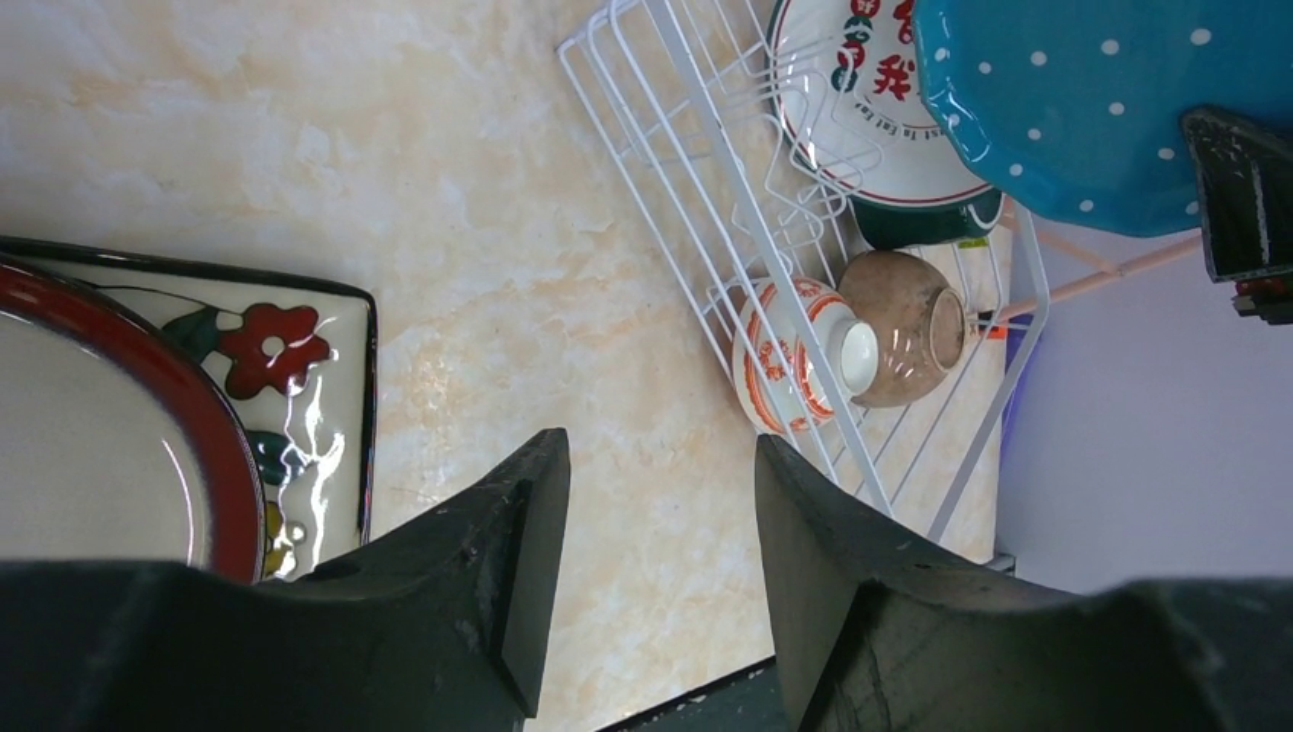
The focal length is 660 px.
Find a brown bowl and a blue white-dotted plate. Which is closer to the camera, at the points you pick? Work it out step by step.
Brown bowl: at (900, 296), depth ≈ 48.4 cm
Blue white-dotted plate: at (1061, 83), depth ≈ 34.2 cm
Depths: 34.2 < 48.4
Closer to the camera: blue white-dotted plate
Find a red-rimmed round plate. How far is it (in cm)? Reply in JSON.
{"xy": [127, 465], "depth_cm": 22.9}
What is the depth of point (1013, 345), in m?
0.827
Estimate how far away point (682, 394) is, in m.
0.443
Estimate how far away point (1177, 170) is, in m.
0.325
